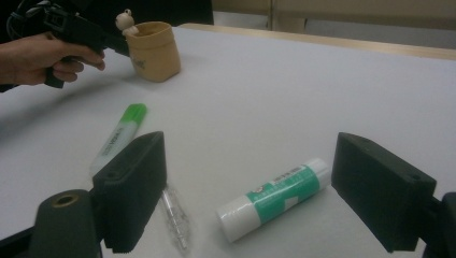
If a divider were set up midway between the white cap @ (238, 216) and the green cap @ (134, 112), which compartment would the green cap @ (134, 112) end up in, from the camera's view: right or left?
left
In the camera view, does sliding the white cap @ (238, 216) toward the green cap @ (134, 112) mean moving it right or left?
left
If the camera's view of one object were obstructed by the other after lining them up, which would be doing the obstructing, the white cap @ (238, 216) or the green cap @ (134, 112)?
the white cap
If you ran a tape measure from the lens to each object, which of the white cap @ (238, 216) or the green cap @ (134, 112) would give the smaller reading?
the white cap
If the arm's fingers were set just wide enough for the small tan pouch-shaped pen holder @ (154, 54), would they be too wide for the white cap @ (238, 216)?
yes
